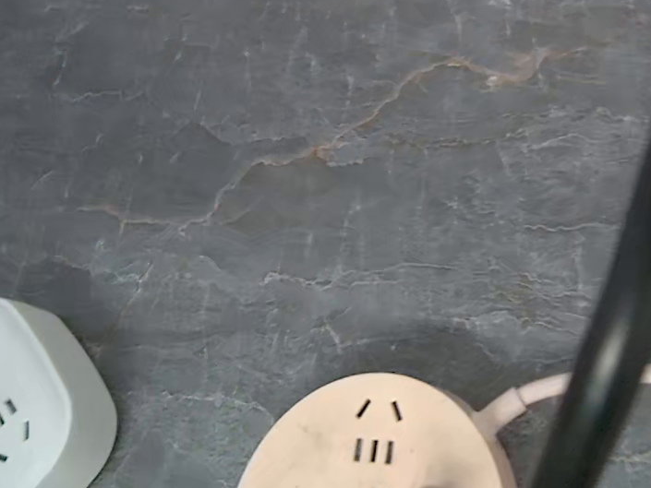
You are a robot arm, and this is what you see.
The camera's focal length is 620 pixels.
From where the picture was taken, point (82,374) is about 33.3cm away.
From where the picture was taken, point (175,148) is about 37.9cm away.
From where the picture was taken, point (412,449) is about 24.0cm away.
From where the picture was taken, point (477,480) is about 22.5cm away.
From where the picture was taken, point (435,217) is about 29.8cm away.
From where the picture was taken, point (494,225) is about 28.3cm away.
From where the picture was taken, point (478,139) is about 30.1cm away.
